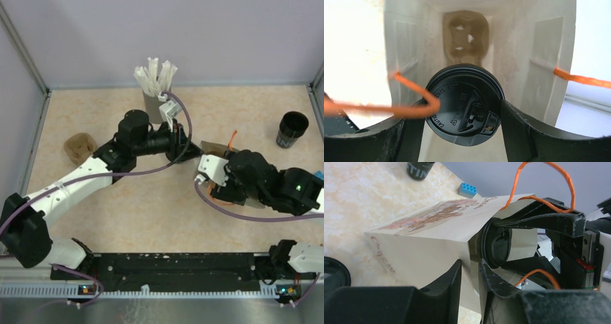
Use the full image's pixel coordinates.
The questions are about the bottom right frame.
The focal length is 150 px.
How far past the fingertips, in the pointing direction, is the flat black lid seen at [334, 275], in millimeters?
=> That'd be 40 millimeters.
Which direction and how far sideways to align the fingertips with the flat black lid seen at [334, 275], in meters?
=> Looks like 0.240 meters left.
